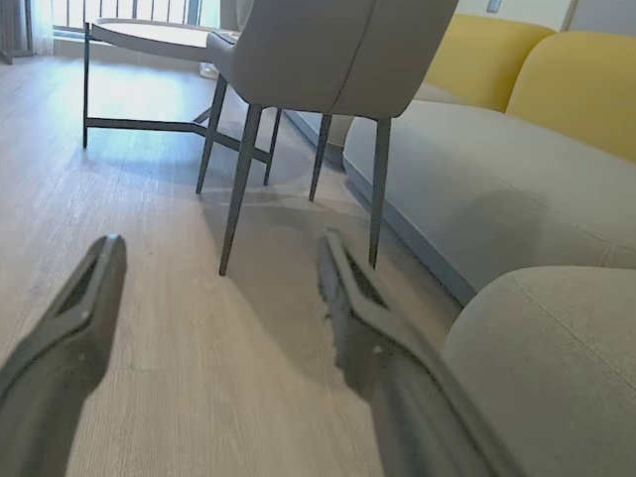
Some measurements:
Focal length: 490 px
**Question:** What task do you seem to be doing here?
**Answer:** Unclear; perhaps moving through a living room

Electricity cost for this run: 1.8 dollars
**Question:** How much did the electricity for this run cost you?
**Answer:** 1.8 dollars

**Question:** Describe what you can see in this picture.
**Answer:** Your two open gripper fingers point across a wood-look floor towards a chair with thin dark legs, with a round-topped table behind it and a pale sofa with yellow back cushions on the right.

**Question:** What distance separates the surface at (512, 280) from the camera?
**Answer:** ~2.3ft

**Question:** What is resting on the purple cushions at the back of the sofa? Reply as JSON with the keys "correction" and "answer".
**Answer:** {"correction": "The cushions at the back of the sofa are yellow, not purple.", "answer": "Nothing is seen resting on them."}

